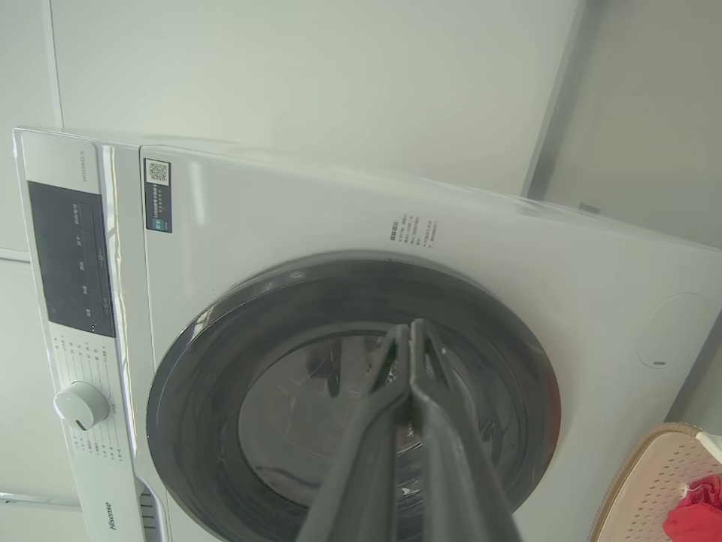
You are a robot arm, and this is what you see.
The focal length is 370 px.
1. Answer this for the image: the surface at column 127, row 264 closer to the camera than the surface at column 591, row 411?
yep
2. Answer this for the image: the surface at column 605, row 375 closer to the camera than the surface at column 553, row 54?
yep
3. Answer this for the image: the surface at column 504, row 101 closer to the camera than the surface at column 328, row 312?
nope
4. How far back from the lens is the surface at column 552, row 109? Measure in cm. Answer in a sentence.
The picture puts the surface at column 552, row 109 at a depth of 89.6 centimetres.
5. I need the actual distance from the surface at column 328, row 312 to the surface at column 591, row 411, not the on-screen one. Measure in cm. Answer in a sentence.
The vector from the surface at column 328, row 312 to the surface at column 591, row 411 has a length of 42.0 centimetres.
6. How far apart, point to point, are the surface at column 553, row 54 and the surface at column 552, row 109? Measure in cm. Answer in a sentence.
The surface at column 553, row 54 and the surface at column 552, row 109 are 12.0 centimetres apart.
